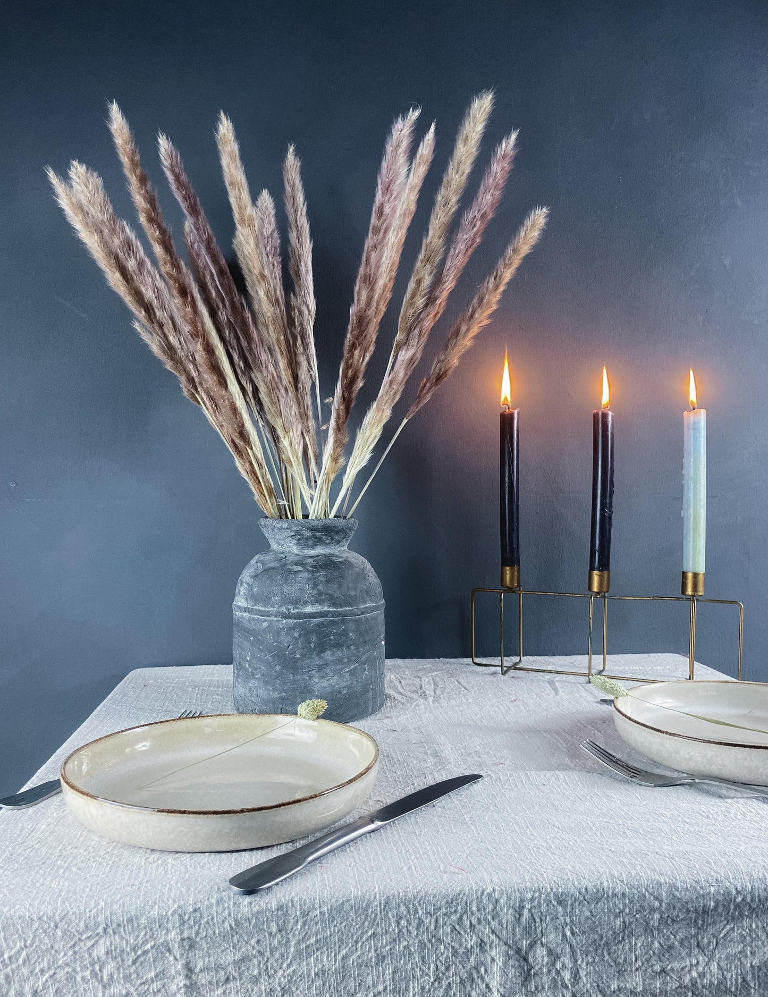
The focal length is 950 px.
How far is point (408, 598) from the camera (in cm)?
128.3
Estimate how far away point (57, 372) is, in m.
1.230
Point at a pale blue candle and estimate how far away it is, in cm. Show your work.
Position in the image: (694, 484)
Opposite edges: (692, 371), (692, 571)
Size in the image = 571 - 371 = 200 px
Actual size ≈ 21.7 cm
Depth = focal length * actual size / size in the image = 950 * 21.7 / 200 = 103.1 cm
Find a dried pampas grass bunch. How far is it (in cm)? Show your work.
Position in the image: (279, 320)
Opposite edges: (132, 308), (503, 288)
Size in the image = sqrt((503 - 132)^2 + (308 - 288)^2) = 372 px
Actual size ≈ 39.9 cm
Depth = focal length * actual size / size in the image = 950 * 39.9 / 372 = 101.9 cm
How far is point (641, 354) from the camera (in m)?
1.306
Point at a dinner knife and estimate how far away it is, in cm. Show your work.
Position in the image: (341, 836)
Opposite edges: (235, 888), (477, 775)
Size in the image = sqrt((477 - 235)^2 + (888 - 775)^2) = 267 px
Actual size ≈ 19.1 cm
Depth = focal length * actual size / size in the image = 950 * 19.1 / 267 = 68.0 cm
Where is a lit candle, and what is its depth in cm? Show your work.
Position in the image: (509, 484)
Opposite edges: (505, 351), (511, 586)
Size in the image = sqrt((511 - 505)^2 + (586 - 351)^2) = 235 px
Actual size ≈ 28.0 cm
Depth = focal length * actual size / size in the image = 950 * 28.0 / 235 = 113.2 cm
